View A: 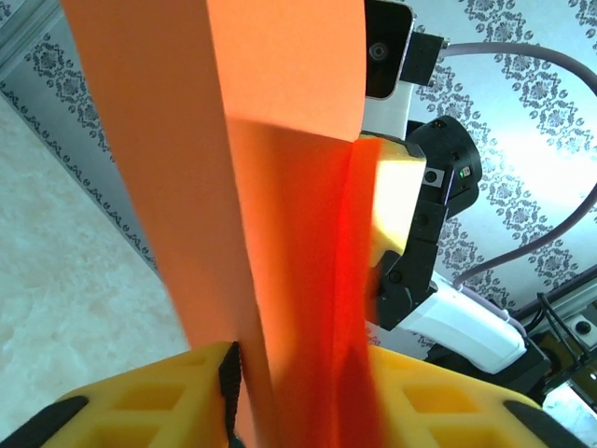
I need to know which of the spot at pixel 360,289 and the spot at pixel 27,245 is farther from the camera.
My answer is the spot at pixel 27,245.
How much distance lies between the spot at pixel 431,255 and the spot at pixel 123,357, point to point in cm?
My estimate is 47.6 centimetres.
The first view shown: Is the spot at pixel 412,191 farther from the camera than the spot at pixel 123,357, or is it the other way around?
That's the spot at pixel 123,357.
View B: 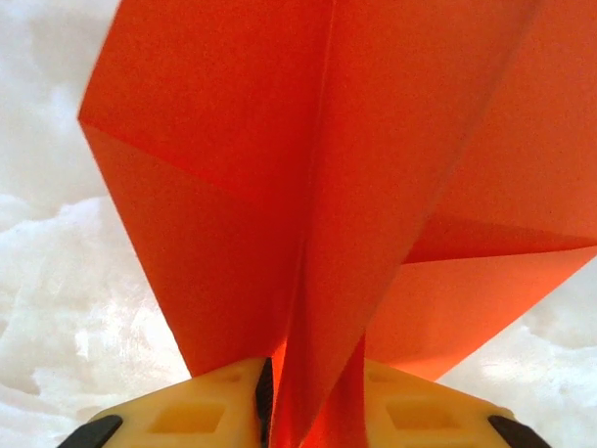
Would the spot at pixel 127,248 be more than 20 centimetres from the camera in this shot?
no
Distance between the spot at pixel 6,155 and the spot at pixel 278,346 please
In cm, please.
roughly 7.7 centimetres
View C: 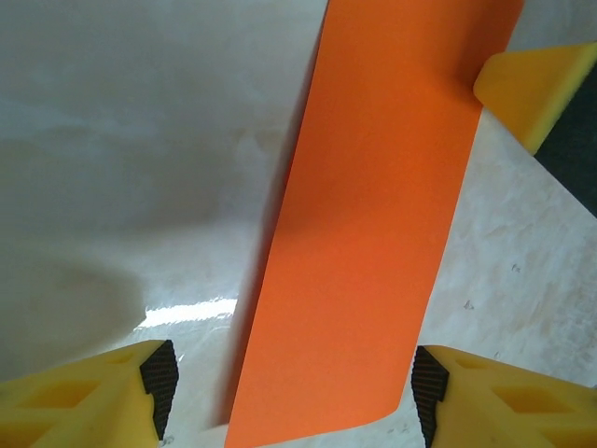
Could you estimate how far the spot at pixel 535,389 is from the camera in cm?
Looks like 7.0 centimetres.
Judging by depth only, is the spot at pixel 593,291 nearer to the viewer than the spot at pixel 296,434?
no
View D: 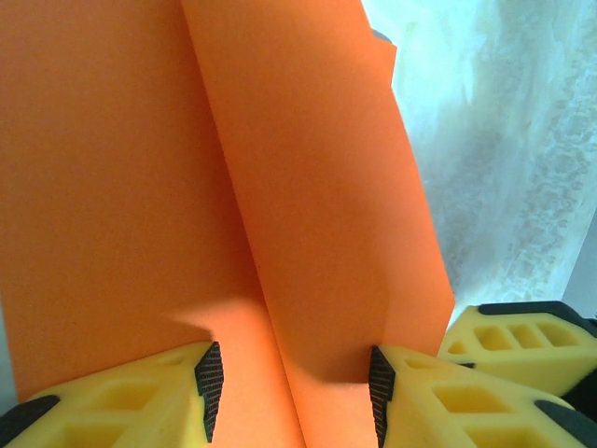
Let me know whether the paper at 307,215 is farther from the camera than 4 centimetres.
yes
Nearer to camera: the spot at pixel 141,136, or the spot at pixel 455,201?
It looks like the spot at pixel 141,136 is nearer.
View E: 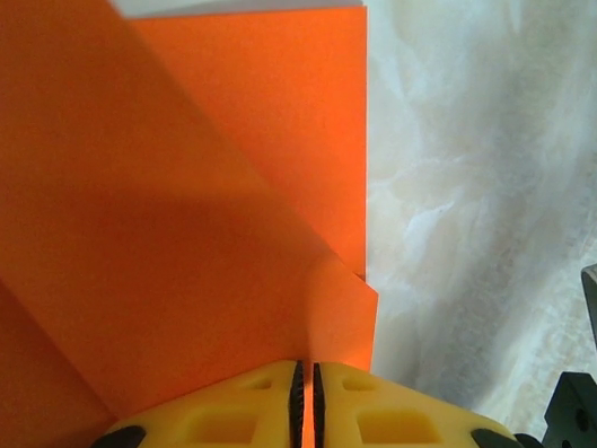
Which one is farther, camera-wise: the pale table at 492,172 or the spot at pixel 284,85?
the pale table at 492,172
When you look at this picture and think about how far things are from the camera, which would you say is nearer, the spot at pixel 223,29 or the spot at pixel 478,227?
The spot at pixel 223,29, by the look of it.
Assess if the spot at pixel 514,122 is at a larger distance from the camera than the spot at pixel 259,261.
yes
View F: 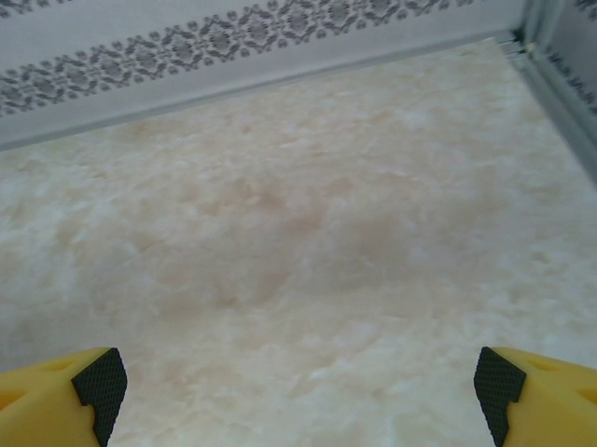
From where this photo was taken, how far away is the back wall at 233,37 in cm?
The camera is 54.3 centimetres from the back wall at 233,37.
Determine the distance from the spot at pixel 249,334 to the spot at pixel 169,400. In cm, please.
Close to 9.3 centimetres.
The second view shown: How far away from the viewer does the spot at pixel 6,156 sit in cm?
Looks like 8.9 centimetres.
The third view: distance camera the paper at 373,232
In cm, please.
The paper at 373,232 sits about 14.6 centimetres away.
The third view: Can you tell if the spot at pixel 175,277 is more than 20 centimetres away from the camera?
no
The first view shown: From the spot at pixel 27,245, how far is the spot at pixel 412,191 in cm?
Estimated: 53.7 centimetres.
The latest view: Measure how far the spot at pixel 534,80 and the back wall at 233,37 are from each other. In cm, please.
Best guess: 42.5 centimetres.
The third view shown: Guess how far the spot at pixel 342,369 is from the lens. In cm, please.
15.8 centimetres or so.
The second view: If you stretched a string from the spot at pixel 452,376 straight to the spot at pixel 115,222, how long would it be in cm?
My estimate is 10.1 centimetres.
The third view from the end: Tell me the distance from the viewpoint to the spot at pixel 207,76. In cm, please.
About 6.7 centimetres.
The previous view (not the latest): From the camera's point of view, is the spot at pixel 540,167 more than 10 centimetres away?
yes
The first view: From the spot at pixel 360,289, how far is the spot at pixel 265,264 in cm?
Straight line: 2.1 centimetres.
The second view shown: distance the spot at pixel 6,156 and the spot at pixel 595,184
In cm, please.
Around 13.7 centimetres.
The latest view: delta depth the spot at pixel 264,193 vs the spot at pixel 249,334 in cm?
Around 9.5 centimetres, I think.
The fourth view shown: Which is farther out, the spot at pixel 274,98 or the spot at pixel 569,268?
Farther: the spot at pixel 569,268
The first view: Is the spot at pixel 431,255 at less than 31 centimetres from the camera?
yes
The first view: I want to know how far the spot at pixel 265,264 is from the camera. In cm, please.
7.5 centimetres, roughly.
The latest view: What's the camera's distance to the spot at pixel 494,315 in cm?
About 32.0 centimetres from the camera.
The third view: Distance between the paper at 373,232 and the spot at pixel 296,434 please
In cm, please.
approx 9.2 centimetres
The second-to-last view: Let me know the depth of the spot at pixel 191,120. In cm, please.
Depth: 6.1 centimetres.
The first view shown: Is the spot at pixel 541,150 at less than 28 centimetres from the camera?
no
